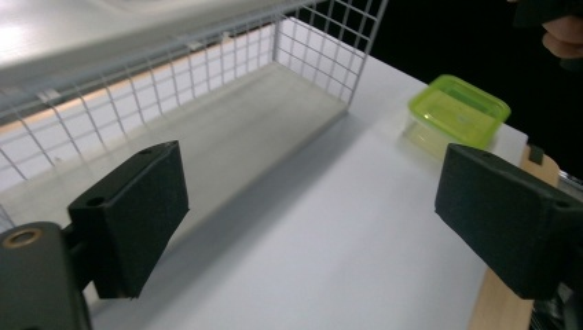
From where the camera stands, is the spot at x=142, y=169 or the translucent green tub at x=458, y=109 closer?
The spot at x=142, y=169.
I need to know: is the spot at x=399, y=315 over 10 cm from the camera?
Yes.
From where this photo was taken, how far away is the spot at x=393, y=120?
46.0 cm.
